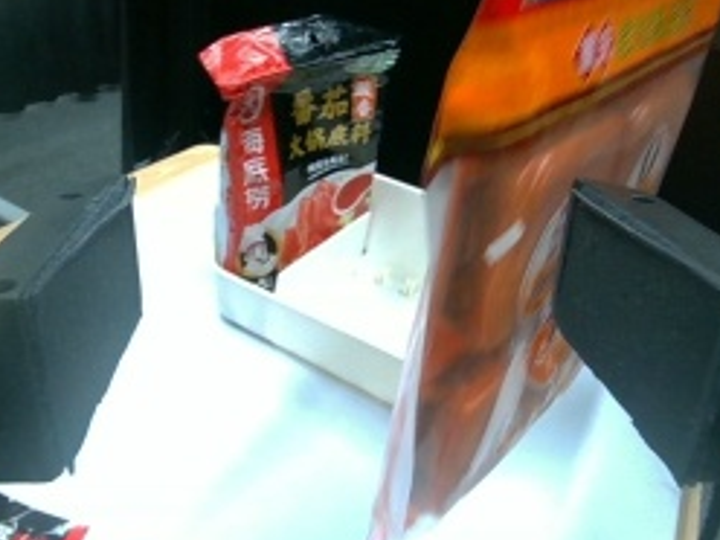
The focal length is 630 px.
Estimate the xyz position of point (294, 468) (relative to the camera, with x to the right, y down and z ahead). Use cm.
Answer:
(-3.9, 11.5, 36.8)

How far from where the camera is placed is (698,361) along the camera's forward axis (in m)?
0.09

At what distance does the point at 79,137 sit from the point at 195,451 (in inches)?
87.03

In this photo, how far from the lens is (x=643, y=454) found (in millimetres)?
419

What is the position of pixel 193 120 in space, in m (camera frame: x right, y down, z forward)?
(-0.436, -0.389, 1.597)

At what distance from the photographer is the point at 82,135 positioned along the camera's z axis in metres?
2.29

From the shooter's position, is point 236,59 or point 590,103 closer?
point 590,103

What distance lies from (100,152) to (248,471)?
2.08 meters

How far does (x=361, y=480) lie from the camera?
1.212ft

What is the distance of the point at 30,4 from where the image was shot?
7.347 ft

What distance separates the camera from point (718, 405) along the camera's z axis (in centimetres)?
8.4

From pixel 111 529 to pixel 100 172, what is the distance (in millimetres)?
1939

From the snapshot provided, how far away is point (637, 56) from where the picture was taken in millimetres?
175

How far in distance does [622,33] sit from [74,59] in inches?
108.41

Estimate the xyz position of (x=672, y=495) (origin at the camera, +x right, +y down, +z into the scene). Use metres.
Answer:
(0.184, 0.134, 0.393)

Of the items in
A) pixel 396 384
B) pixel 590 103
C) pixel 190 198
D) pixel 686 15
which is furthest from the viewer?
pixel 190 198

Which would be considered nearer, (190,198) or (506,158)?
(506,158)

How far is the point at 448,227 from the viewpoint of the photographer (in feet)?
0.47

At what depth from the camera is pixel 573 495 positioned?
384mm

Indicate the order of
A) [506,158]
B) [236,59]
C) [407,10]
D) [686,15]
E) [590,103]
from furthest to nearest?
[407,10] → [236,59] → [686,15] → [590,103] → [506,158]

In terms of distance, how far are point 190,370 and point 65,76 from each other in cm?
249.1

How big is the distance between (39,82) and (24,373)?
108.18 inches

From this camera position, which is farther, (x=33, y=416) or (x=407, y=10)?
(x=407, y=10)
